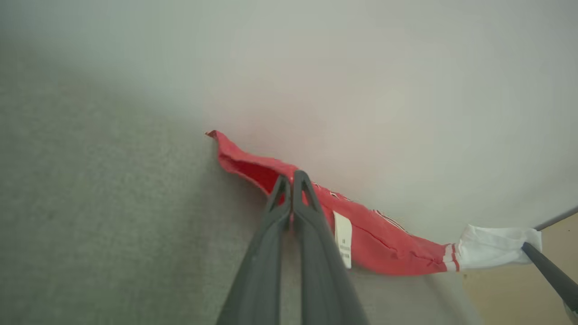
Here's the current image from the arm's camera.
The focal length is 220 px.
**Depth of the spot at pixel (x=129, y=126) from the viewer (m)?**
It's about 0.152 m away.

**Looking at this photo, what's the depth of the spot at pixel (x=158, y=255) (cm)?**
I'd say 10.7 cm.

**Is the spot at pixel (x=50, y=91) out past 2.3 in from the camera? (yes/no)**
Yes

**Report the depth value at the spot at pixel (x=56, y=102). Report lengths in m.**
The spot at pixel (x=56, y=102) sits about 0.123 m away.

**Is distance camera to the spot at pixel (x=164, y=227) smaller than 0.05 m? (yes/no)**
No

